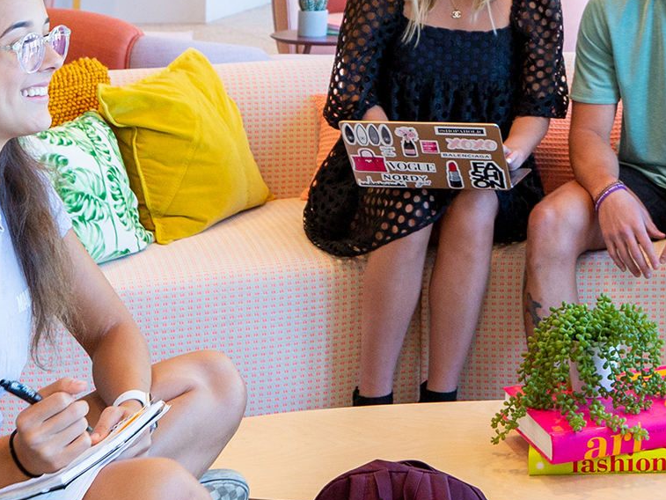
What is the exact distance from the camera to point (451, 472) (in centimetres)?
263

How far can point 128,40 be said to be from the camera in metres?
4.62

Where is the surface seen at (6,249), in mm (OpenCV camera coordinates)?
(-377, -2, 2165)

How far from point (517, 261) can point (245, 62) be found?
37.3 inches

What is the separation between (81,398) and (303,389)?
4.95 ft

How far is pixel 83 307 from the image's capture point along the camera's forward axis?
7.79 feet

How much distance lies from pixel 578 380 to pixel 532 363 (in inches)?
3.2

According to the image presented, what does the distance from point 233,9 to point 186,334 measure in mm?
9876

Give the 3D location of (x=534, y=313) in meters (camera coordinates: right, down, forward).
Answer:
(0.41, 0.13, 3.58)

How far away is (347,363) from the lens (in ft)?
12.3

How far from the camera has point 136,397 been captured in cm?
207

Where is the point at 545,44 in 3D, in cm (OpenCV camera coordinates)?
(45, -43, 372)

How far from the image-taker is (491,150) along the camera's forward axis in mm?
3472

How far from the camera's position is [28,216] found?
2201mm

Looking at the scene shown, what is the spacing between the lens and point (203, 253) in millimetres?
3704

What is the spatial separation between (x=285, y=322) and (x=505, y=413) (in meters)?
1.00

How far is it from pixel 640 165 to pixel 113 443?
6.56ft

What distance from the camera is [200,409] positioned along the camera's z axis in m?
2.32

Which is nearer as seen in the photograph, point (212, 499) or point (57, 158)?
point (212, 499)
